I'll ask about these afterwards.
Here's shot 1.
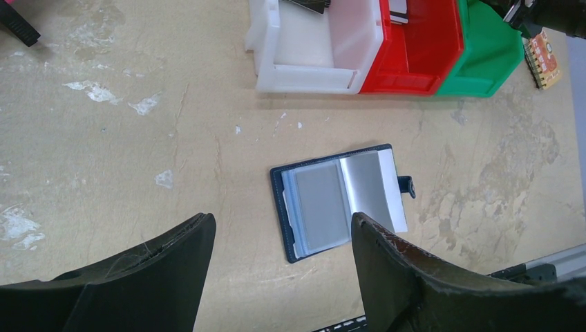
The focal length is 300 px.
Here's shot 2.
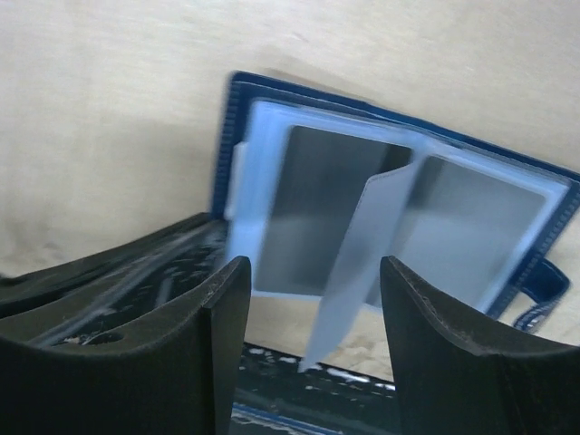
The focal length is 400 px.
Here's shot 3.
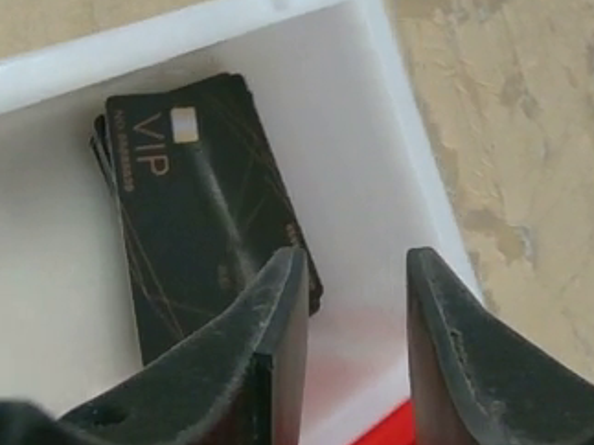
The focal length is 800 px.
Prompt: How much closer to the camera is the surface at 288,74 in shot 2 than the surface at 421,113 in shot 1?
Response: 24.7 cm

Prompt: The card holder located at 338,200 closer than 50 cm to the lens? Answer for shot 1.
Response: yes

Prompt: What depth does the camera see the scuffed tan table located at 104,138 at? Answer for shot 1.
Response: 25.5 cm

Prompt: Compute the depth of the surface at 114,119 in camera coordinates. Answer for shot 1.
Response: 25.9 cm

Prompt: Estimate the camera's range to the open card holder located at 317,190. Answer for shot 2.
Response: 16.4 cm

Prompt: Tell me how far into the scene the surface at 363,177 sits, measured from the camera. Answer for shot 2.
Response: 16.4 cm

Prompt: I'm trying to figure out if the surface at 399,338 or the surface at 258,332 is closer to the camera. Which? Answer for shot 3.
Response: the surface at 258,332

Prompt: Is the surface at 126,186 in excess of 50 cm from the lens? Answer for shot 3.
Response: no

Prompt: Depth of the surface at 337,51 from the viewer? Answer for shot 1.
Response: 34.7 cm

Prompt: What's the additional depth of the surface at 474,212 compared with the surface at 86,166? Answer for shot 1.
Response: 20.3 cm

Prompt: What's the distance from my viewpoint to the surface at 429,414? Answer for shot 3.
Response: 11.4 cm

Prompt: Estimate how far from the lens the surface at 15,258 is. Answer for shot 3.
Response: 24.0 cm

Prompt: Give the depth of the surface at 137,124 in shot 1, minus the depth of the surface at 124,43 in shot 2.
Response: 8.6 cm

